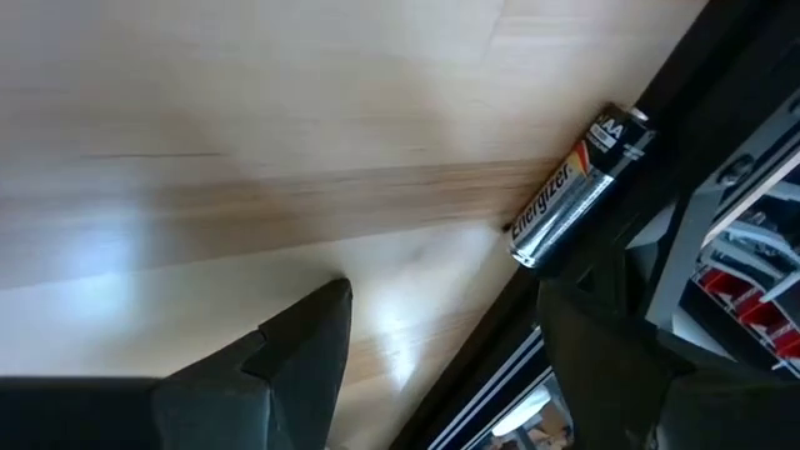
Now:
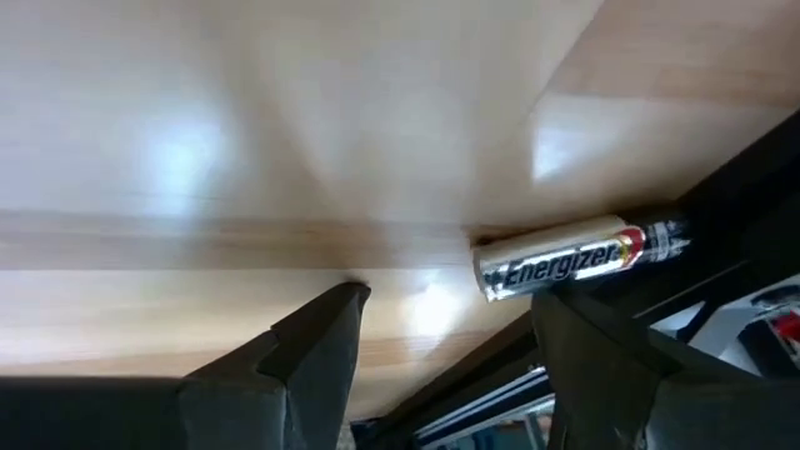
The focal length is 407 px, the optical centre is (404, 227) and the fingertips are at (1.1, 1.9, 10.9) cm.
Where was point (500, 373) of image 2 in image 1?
[498, 351]
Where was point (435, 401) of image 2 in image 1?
[436, 414]
